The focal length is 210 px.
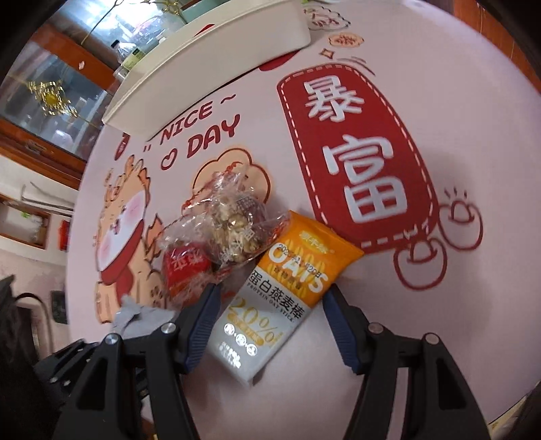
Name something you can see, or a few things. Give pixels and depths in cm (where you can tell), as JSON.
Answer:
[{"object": "grey packet", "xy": [142, 318], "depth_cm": 11.1}, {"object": "round pink table", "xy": [439, 101]}]

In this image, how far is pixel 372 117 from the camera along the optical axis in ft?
0.45

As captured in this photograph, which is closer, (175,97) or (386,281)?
(386,281)

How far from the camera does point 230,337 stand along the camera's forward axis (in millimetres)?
117

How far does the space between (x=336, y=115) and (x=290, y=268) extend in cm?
13.2

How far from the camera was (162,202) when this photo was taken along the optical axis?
20.3cm

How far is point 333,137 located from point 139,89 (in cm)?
23.4

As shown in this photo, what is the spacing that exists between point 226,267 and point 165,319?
0.06 m

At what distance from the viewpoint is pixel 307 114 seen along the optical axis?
16.0 centimetres

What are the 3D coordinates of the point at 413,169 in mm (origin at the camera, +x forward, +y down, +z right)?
(118, -45, 101)

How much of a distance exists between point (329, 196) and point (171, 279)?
0.412 feet

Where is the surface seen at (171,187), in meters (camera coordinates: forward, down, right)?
(0.202, -0.050, -0.107)

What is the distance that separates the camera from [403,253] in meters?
0.11

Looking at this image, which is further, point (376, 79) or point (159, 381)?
point (376, 79)

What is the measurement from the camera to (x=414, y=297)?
0.333 ft

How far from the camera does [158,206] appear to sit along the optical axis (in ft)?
0.67

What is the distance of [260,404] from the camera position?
11.8cm

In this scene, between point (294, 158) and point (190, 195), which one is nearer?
point (294, 158)
